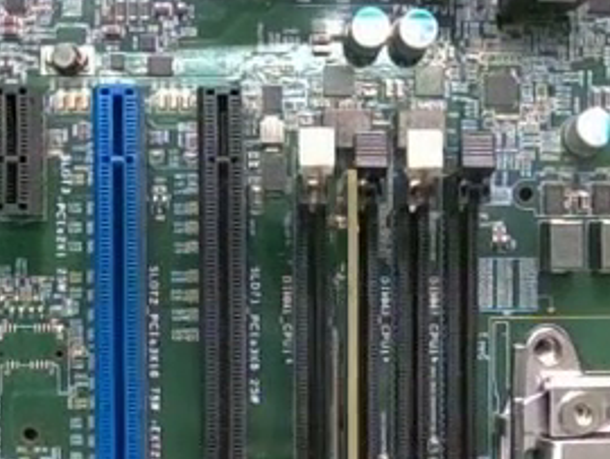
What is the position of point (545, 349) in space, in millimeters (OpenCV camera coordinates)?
(51, 25, 188)

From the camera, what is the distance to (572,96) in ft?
0.624

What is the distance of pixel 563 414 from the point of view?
0.181 meters

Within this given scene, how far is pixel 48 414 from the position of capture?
18.1cm

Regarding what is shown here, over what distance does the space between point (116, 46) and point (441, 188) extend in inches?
2.89

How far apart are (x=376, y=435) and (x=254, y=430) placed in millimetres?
25

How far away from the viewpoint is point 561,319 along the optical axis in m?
0.188

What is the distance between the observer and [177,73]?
0.186 m

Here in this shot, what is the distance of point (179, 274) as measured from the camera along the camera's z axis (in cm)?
18.4

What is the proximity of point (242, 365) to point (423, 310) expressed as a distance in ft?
0.128

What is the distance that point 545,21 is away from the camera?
7.51 inches

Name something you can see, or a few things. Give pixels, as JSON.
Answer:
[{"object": "ram", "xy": [351, 403]}]

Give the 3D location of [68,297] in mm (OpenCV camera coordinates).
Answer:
(-49, 14, 183)

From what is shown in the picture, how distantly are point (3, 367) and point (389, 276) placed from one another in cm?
8.2

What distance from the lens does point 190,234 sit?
184mm
